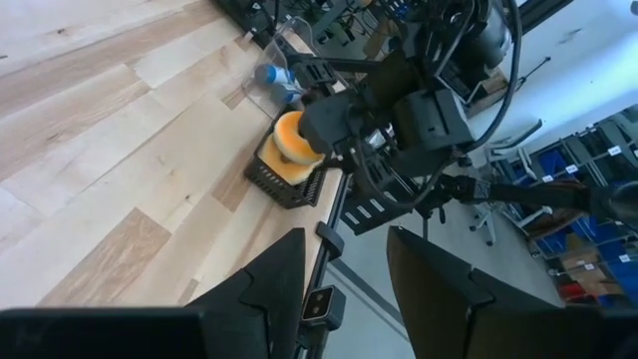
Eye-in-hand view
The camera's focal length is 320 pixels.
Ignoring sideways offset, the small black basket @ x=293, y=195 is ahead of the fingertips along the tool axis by 0.32 m.
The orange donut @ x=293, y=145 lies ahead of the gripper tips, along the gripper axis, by 0.30 m.
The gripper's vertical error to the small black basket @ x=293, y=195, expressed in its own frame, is 0.11 m down.
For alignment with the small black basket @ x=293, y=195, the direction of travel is left.
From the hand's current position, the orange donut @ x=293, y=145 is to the left.
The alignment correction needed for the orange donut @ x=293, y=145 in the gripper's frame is 0.05 m left and 0.04 m down.
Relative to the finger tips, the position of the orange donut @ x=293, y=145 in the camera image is higher.
